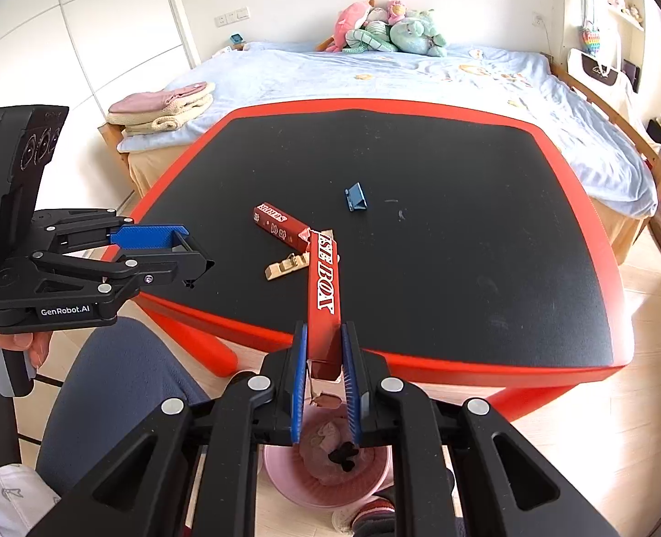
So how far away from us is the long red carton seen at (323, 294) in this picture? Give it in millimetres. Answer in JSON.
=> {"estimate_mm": 132}
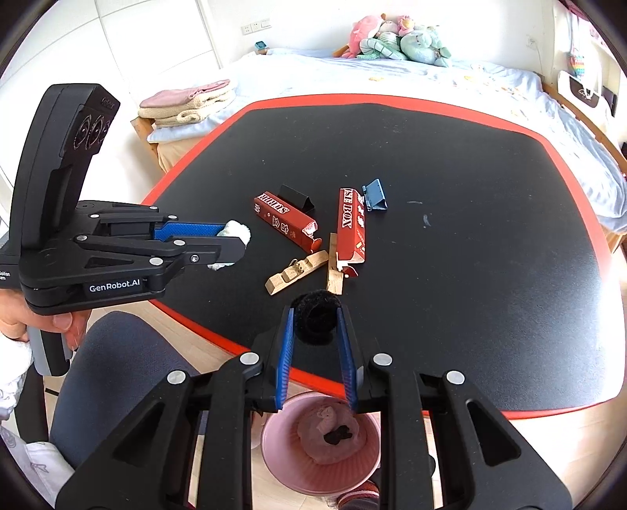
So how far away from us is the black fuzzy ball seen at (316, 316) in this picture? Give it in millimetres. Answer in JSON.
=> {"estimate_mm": 122}
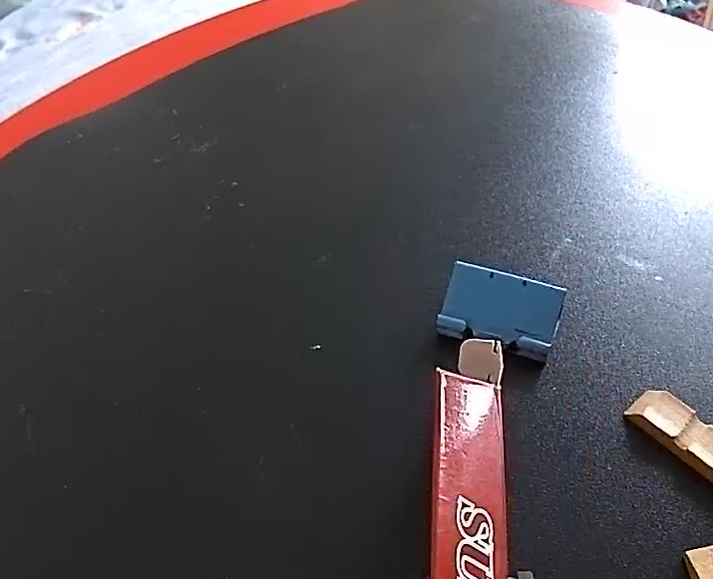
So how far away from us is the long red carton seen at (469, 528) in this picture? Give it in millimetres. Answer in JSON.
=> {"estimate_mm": 106}
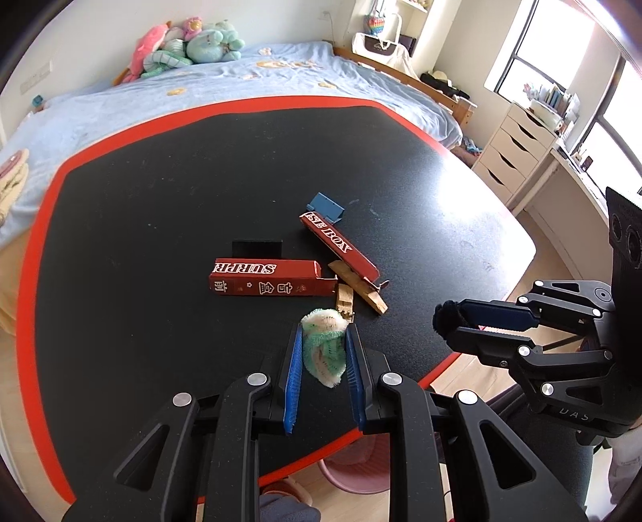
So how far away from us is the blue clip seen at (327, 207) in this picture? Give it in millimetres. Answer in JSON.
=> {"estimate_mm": 230}
